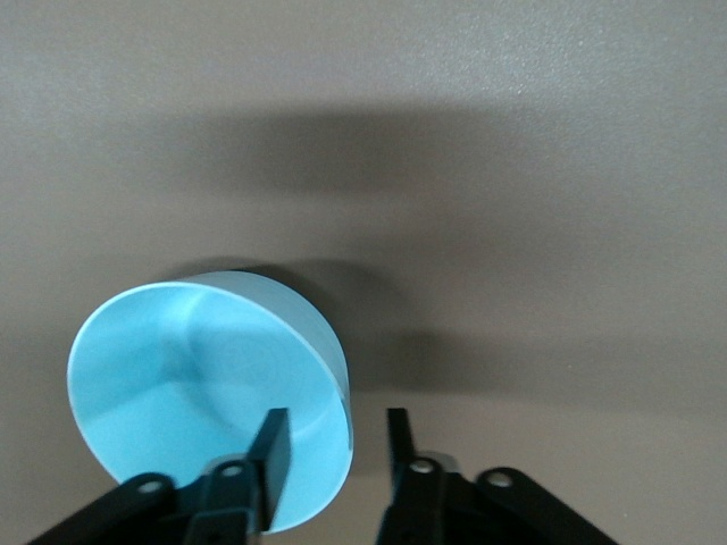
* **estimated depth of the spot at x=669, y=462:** 8 in.
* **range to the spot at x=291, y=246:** 8 in.
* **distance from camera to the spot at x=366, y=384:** 8 in.
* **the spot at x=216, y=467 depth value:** 5 in.
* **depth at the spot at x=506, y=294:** 7 in.
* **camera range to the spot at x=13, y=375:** 10 in.
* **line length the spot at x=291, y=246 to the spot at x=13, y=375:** 8 in.
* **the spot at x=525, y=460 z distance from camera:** 8 in.
